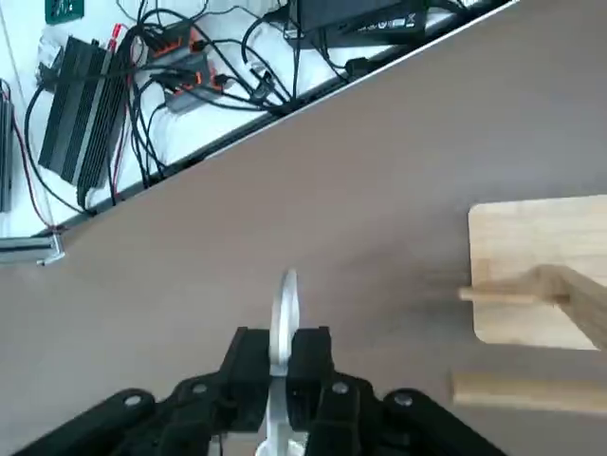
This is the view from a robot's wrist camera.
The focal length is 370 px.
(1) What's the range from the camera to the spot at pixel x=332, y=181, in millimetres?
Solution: approx. 499 millimetres
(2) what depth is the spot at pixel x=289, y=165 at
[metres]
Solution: approx. 0.526 metres
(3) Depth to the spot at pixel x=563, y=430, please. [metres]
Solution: approx. 0.398 metres
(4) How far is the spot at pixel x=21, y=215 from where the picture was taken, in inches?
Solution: approx. 32.1 inches
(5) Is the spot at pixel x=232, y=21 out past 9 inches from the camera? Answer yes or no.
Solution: yes
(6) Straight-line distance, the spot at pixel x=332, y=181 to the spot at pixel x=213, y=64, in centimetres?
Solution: approx. 27.4 centimetres
